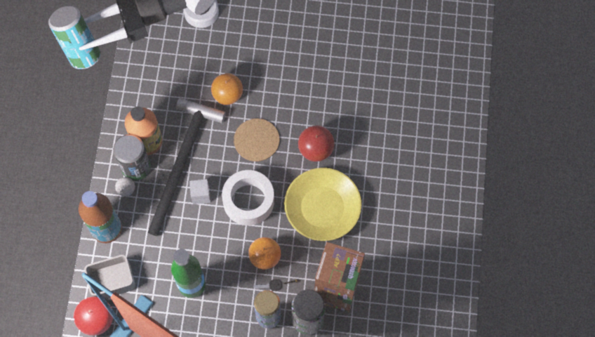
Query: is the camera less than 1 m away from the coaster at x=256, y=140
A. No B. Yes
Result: A. No
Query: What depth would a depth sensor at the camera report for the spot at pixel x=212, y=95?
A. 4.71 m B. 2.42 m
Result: B. 2.42 m
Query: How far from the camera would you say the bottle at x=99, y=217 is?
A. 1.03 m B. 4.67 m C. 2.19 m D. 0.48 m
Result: C. 2.19 m
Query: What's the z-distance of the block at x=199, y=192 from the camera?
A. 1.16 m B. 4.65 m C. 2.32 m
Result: C. 2.32 m
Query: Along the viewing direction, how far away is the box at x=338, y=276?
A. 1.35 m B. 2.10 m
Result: B. 2.10 m
